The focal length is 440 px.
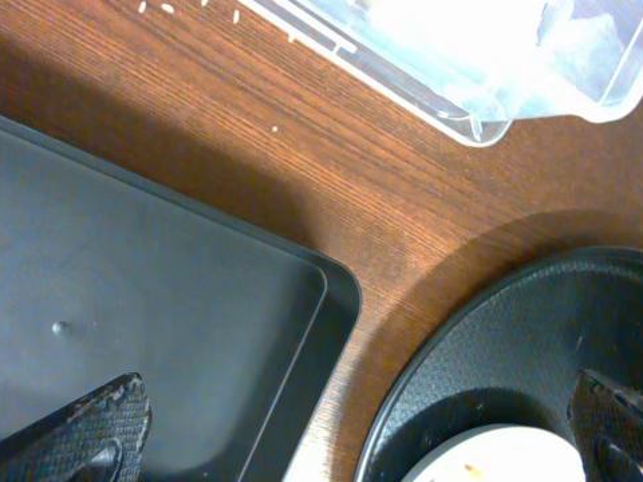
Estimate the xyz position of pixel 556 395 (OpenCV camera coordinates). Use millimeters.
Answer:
(180, 119, 316)

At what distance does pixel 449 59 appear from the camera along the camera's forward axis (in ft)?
0.848

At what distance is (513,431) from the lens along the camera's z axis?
29.6cm

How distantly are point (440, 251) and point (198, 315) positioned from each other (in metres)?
0.155

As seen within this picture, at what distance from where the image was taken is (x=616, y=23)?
208 mm

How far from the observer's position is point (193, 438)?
0.863 feet

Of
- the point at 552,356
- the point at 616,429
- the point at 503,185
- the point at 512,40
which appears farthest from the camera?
the point at 552,356

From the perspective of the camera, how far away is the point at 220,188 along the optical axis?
0.251 metres

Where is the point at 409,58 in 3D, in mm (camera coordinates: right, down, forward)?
(53, -109, 256)

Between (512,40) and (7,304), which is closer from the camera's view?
(7,304)

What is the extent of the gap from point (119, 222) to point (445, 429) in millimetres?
246

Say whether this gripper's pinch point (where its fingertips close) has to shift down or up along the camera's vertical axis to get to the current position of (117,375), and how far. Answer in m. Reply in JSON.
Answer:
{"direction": "down", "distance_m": 0.040}

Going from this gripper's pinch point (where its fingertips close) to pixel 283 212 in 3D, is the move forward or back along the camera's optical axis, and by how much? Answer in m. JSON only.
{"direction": "forward", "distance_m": 0.164}

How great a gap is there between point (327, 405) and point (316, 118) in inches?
7.04

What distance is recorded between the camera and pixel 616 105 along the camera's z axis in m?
0.178

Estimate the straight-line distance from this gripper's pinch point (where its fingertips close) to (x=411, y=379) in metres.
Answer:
0.208

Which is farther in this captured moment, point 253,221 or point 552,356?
point 552,356

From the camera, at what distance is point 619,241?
1.035 feet

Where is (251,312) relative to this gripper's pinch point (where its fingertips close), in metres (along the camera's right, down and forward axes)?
(-0.049, 0.008, 0.166)

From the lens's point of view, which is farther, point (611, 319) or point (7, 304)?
point (611, 319)

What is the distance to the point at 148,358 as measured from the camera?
25.1 centimetres

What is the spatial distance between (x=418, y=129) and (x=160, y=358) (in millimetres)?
205

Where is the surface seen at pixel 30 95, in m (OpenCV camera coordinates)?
(-0.143, -0.072, 0.227)

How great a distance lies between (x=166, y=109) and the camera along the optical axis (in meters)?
0.240

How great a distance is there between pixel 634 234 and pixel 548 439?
0.171 metres

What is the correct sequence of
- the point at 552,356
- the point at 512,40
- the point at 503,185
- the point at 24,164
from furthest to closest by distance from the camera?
the point at 552,356 → the point at 503,185 → the point at 512,40 → the point at 24,164

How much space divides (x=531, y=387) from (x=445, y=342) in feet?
0.280
